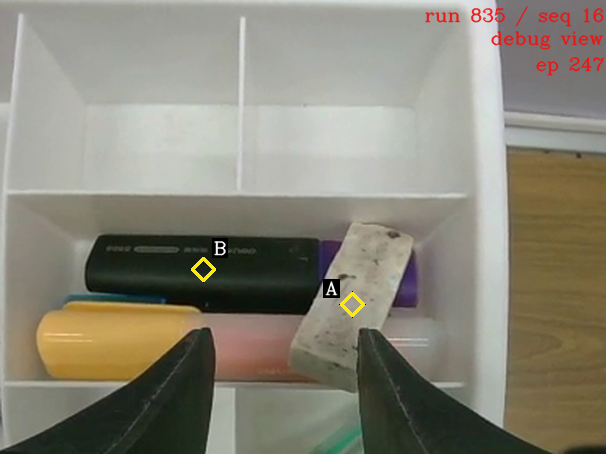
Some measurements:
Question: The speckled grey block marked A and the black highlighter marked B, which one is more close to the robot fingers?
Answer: speckled grey block

